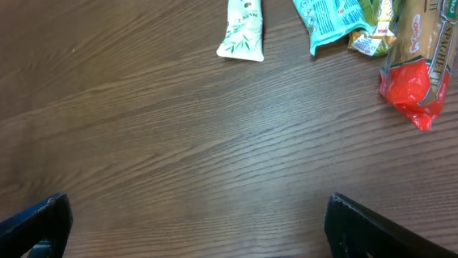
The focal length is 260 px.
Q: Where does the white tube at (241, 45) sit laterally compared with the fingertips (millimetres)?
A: 68 millimetres right
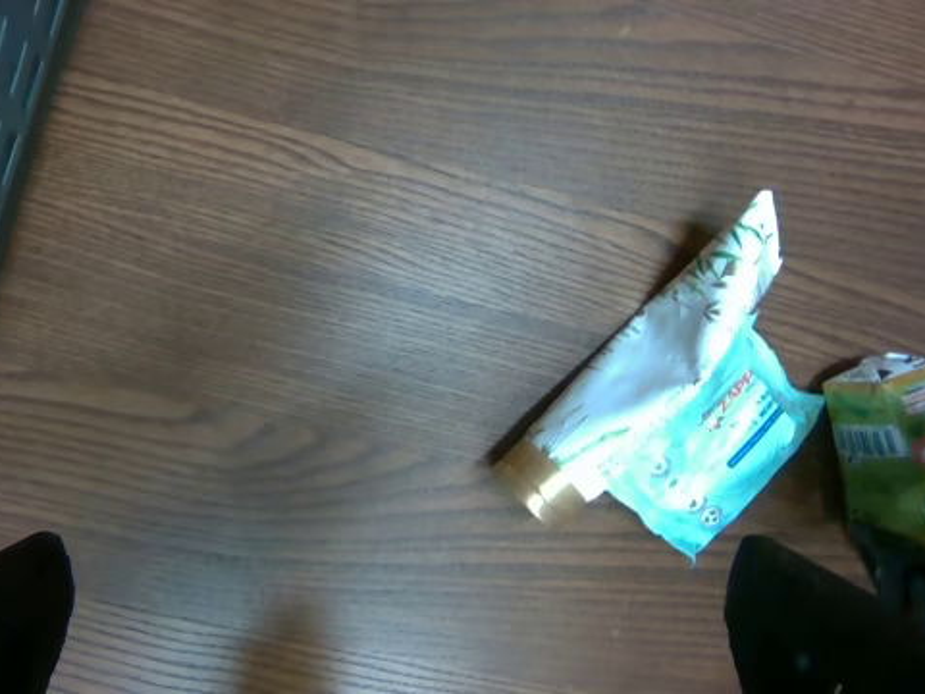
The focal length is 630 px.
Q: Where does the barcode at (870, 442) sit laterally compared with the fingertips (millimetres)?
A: 271 millimetres right
